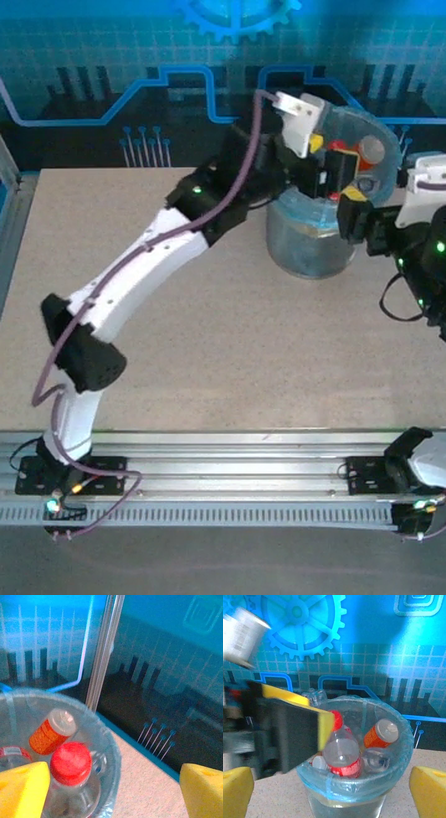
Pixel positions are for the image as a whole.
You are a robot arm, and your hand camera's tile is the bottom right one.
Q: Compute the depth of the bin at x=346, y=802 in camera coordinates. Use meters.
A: 0.329 m
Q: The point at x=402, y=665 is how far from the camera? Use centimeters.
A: 56.5 cm
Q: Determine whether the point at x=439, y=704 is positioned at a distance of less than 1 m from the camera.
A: yes
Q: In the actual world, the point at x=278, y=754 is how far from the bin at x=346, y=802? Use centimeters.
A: 24.0 cm
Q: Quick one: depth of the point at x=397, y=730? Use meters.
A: 0.426 m
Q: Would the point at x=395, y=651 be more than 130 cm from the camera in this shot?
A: no
